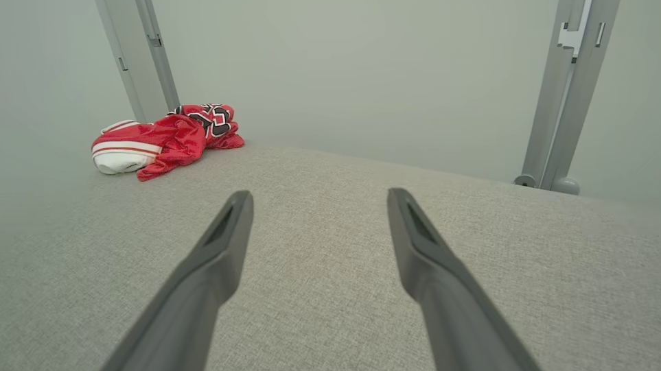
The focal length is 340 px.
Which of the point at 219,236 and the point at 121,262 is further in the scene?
the point at 121,262

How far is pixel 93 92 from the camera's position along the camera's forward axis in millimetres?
831

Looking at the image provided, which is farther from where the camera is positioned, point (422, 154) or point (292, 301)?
point (422, 154)

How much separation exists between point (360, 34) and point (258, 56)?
0.912 feet

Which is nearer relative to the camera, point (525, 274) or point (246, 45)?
point (525, 274)

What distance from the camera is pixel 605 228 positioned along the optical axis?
31.5 cm

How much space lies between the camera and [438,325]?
74mm

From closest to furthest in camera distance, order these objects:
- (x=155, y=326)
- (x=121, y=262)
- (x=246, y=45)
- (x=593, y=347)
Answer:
(x=155, y=326) → (x=593, y=347) → (x=121, y=262) → (x=246, y=45)

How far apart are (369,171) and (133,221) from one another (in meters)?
0.285

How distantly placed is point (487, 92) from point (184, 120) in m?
0.521

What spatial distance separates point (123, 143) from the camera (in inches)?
18.58

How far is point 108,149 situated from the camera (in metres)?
0.472

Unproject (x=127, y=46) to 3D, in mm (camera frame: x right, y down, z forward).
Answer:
(-565, -389, 883)

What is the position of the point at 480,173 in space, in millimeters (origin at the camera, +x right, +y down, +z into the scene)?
(297, -24, 690)

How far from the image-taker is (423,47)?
0.629 metres

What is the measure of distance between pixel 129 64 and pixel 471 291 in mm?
1083

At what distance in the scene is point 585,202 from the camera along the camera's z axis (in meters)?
0.364

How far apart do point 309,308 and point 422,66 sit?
0.541 metres

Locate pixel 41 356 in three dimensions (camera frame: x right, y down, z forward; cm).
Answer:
(-21.4, 12.8, 23.4)

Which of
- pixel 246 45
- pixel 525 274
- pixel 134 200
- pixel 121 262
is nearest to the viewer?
pixel 525 274

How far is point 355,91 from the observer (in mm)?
735

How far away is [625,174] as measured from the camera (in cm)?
58.0

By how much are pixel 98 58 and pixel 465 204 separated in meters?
0.949
